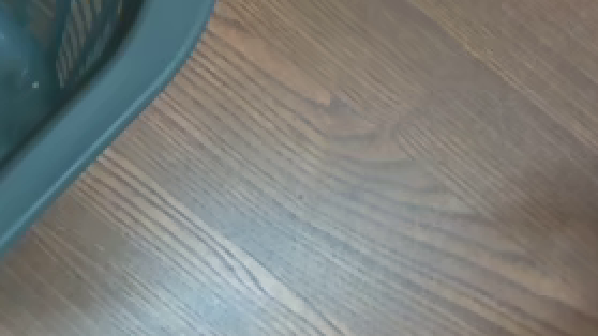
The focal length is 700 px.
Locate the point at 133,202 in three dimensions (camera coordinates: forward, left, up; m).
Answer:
(0.447, 0.108, -0.022)

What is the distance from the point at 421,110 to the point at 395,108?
0.062 ft

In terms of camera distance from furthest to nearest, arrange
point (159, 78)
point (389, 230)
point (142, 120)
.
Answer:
point (389, 230) → point (142, 120) → point (159, 78)

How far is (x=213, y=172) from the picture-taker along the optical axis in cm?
46.5

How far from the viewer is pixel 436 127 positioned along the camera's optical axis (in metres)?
0.516

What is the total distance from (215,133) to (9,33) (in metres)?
0.149

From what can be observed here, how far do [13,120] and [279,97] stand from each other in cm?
17.8

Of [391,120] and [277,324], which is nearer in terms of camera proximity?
[277,324]

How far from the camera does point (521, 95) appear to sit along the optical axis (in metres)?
0.539

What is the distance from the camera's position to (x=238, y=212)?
1.533 ft

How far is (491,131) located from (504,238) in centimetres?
7.6

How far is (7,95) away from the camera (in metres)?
0.424

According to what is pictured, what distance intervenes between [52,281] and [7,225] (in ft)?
0.935

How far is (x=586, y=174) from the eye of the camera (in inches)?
21.54

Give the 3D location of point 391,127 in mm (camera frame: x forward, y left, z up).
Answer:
(506, -61, 28)

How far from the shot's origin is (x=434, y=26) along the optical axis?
524mm

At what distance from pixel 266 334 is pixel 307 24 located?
0.702ft

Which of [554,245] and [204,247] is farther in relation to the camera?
[554,245]

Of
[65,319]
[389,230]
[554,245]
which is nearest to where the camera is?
[65,319]

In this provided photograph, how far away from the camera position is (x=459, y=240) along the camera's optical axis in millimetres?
512

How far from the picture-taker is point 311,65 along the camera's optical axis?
1.620 feet

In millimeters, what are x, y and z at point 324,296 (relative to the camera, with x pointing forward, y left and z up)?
(479, -16, -87)
